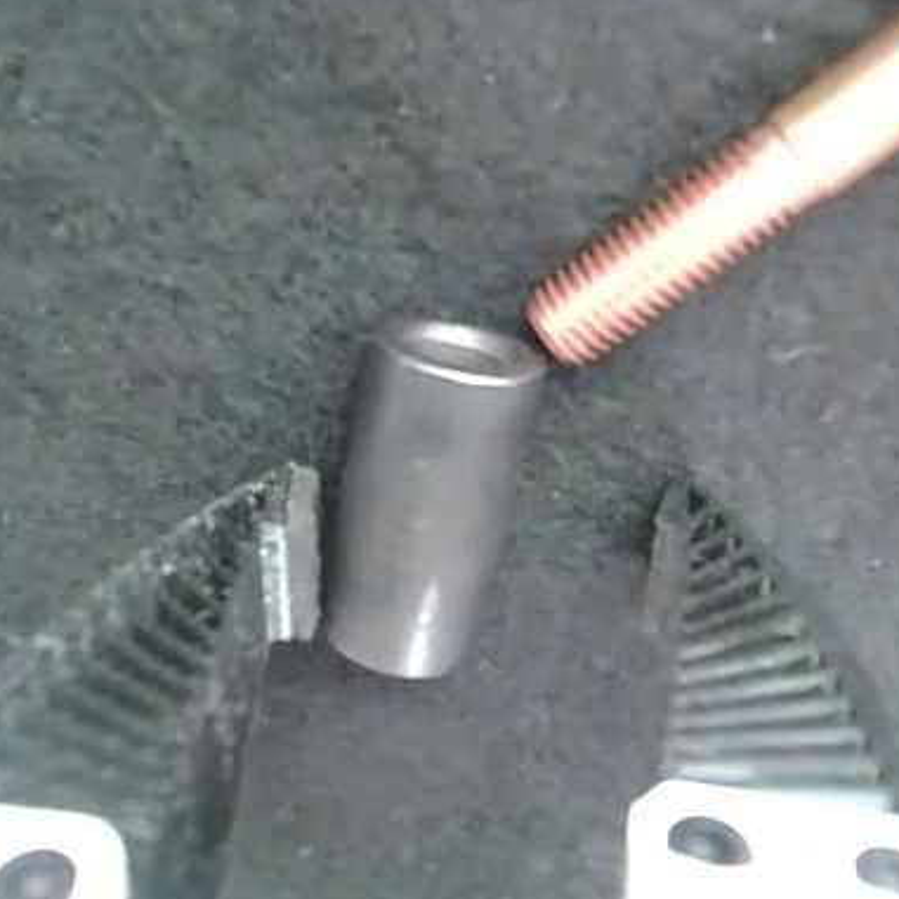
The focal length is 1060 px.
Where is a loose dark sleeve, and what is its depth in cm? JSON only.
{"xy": [432, 491], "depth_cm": 11.1}
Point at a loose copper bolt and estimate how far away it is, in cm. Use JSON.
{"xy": [803, 161], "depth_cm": 10.3}
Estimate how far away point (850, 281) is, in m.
0.114
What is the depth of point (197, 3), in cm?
11.0
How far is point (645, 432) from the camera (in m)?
0.120
